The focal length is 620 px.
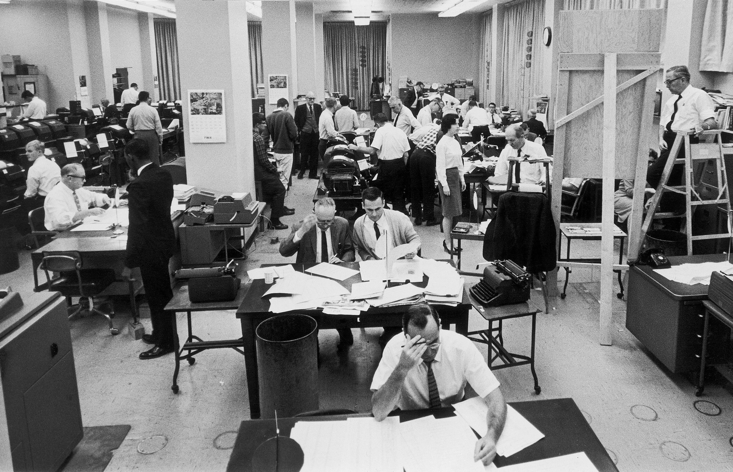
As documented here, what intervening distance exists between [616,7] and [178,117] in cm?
970

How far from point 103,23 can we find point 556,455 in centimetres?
1800

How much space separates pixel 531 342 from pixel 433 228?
409cm

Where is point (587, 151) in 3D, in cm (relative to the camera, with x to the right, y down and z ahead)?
(191, -73, 540)

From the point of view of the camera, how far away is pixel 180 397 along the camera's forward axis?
14.1 feet

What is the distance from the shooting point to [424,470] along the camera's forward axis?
7.30 feet

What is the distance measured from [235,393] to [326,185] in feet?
12.5

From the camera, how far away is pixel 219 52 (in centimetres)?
685

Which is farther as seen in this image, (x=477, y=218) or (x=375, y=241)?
(x=477, y=218)

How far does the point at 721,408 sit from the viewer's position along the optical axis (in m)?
4.05

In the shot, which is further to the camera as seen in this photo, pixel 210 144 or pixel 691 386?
pixel 210 144

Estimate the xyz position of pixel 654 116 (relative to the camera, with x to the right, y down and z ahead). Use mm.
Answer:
(3772, -1573, 8180)

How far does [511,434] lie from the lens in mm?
2445

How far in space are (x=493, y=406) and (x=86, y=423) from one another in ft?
9.07

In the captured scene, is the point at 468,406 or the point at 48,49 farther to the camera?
the point at 48,49

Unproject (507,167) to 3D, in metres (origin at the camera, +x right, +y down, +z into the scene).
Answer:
(1.62, -0.79, 7.16)

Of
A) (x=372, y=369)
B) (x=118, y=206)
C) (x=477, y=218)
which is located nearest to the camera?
(x=372, y=369)

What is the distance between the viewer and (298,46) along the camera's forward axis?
1639 cm

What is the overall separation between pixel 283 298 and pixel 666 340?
2684 millimetres

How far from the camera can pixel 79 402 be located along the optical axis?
4039mm

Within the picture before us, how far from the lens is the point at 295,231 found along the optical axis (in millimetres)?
4852

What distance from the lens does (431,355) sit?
2.86 m

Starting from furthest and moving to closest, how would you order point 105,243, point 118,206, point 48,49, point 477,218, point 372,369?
1. point 48,49
2. point 477,218
3. point 118,206
4. point 105,243
5. point 372,369
